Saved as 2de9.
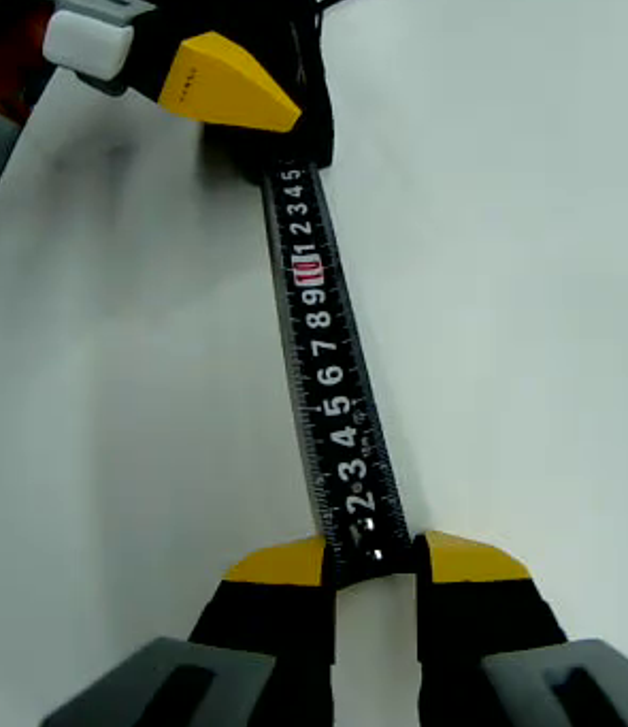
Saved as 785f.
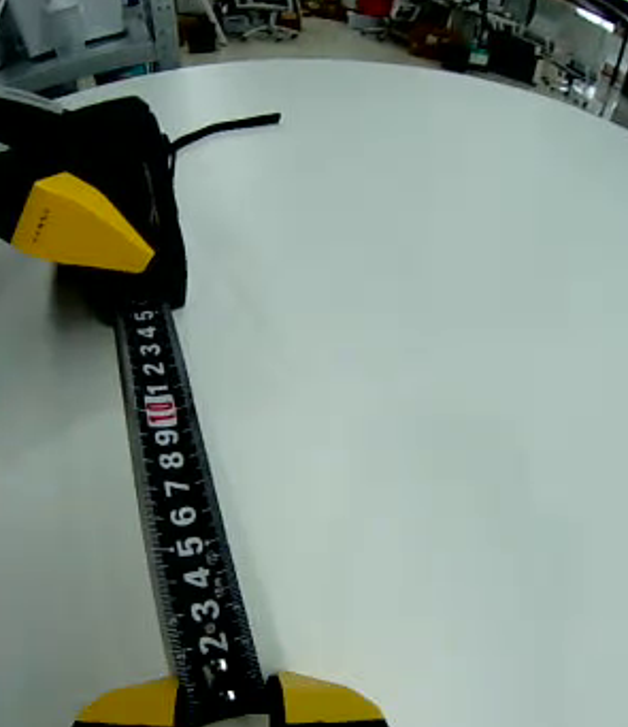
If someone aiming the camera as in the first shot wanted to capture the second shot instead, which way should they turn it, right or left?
right
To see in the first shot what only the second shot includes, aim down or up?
up
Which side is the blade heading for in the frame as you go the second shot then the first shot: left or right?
right
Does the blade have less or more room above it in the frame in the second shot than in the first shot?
more
